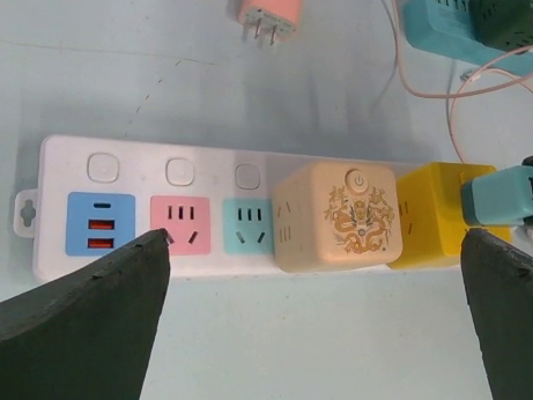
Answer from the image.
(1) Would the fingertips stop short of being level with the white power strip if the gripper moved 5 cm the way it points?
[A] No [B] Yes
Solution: [B]
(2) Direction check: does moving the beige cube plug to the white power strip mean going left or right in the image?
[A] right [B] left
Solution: [B]
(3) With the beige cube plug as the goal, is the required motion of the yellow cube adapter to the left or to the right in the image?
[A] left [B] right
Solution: [A]
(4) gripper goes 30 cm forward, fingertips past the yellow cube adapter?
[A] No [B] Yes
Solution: [B]
